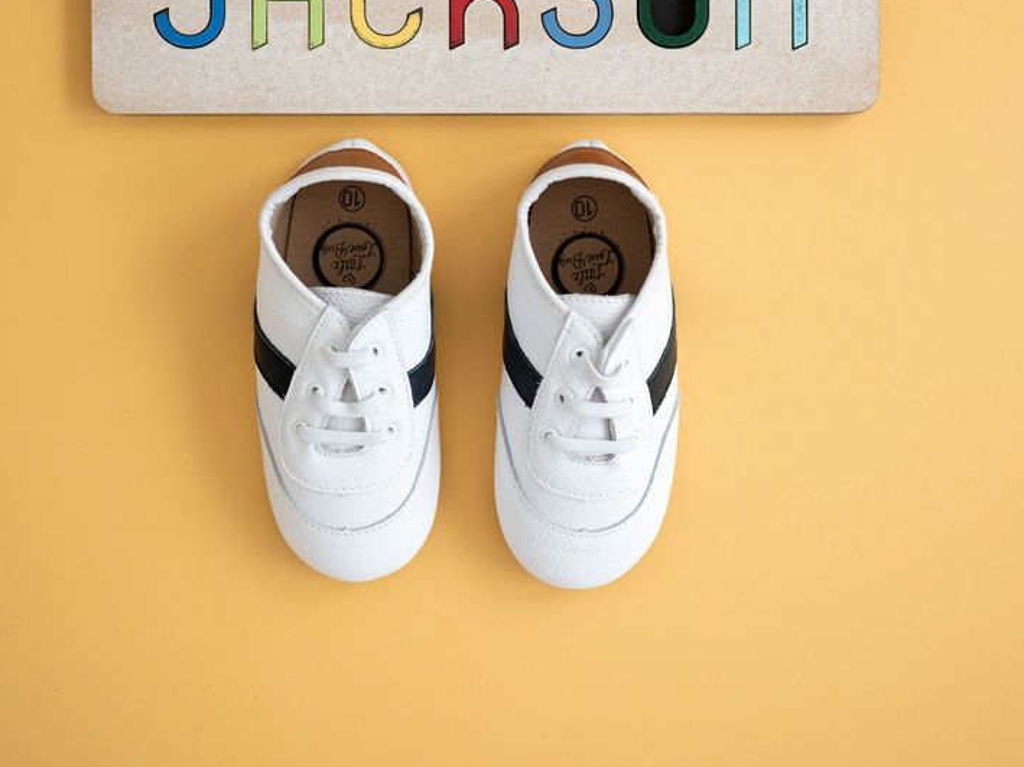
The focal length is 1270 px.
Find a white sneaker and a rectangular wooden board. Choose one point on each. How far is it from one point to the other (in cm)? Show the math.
White sneaker: pixel (588, 371), depth ~ 46.8 cm
Rectangular wooden board: pixel (488, 32), depth ~ 50.5 cm
Difference in the image plane ~ 13.8 cm
Depth difference = 50.5 - 46.8 = 3.7 cm
Distance = sqrt(difference in the image plane**2 + depth difference**2) = sqrt(13.8**2 + 3.7**2) = 14.3 cm
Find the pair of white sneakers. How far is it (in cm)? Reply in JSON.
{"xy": [392, 387], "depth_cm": 47.7}
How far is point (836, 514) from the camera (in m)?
0.523
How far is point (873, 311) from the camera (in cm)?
52.1
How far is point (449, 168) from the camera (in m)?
0.516
